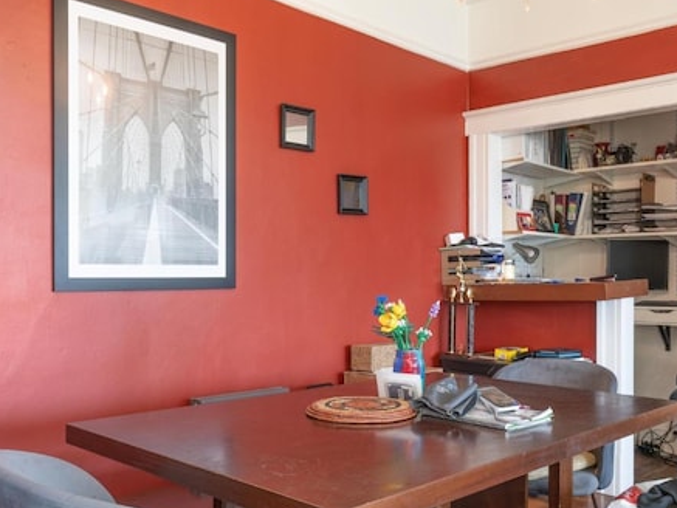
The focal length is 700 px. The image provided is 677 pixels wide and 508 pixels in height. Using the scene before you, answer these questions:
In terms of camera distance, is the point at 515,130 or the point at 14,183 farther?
the point at 515,130

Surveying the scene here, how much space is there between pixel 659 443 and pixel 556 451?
11.7 feet

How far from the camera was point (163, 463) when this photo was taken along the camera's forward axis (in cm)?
146

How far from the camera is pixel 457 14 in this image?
424 centimetres

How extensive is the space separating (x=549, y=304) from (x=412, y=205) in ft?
3.08

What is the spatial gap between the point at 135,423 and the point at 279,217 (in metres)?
1.57

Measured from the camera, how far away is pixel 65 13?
8.53 ft

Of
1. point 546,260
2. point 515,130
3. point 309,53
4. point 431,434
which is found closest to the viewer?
point 431,434

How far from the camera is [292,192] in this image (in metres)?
3.29

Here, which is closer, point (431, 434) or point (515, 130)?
point (431, 434)

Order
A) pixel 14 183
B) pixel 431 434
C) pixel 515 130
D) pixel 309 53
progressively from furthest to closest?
1. pixel 515 130
2. pixel 309 53
3. pixel 14 183
4. pixel 431 434

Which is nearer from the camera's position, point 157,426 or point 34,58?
point 157,426

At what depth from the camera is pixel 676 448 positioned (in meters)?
4.48

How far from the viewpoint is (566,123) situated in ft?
12.7

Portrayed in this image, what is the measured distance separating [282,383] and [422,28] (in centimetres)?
214

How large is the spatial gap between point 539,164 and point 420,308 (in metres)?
1.34

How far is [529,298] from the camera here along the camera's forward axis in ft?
12.0

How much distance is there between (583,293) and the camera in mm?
3406

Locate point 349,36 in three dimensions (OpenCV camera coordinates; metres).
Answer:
(0.06, -1.10, 3.60)

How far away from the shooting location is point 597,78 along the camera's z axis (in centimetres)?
371

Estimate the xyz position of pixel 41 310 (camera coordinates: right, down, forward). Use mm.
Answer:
(-1032, 199, 2527)

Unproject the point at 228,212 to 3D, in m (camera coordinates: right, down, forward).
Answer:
(-0.46, -0.17, 3.02)

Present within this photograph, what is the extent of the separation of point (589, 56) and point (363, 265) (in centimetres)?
168
